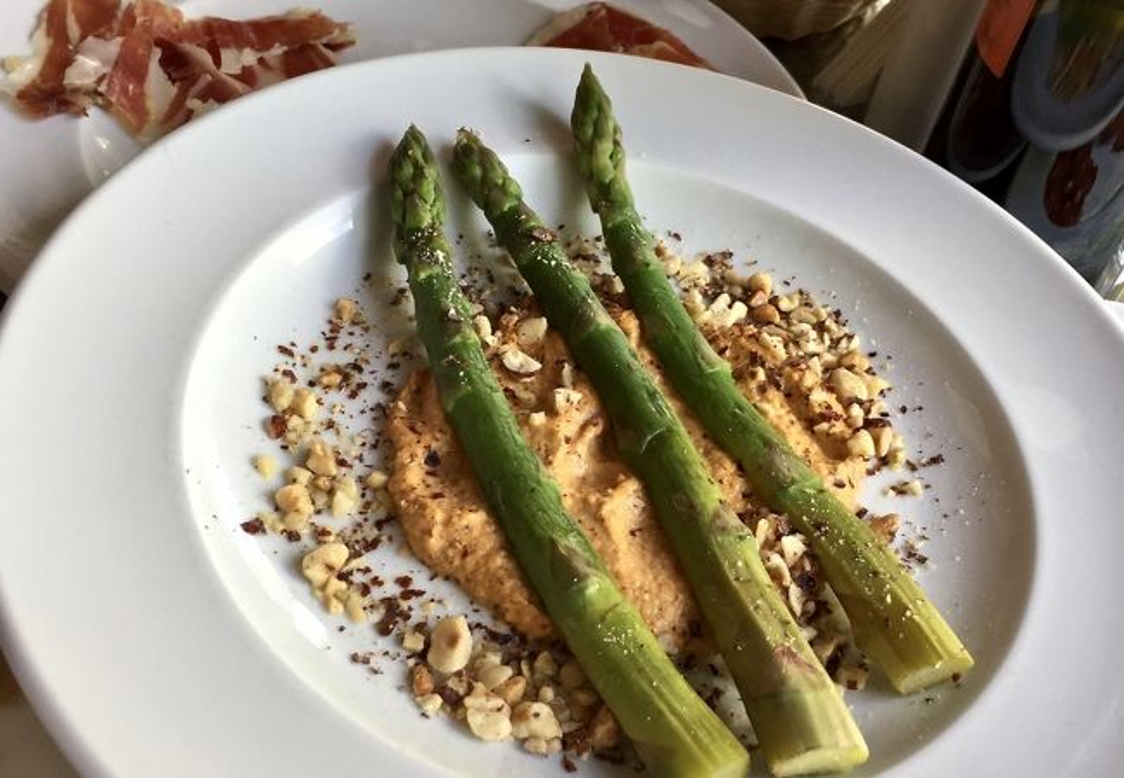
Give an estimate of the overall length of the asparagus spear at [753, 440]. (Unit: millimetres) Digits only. 155
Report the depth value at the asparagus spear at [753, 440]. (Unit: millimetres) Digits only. 399
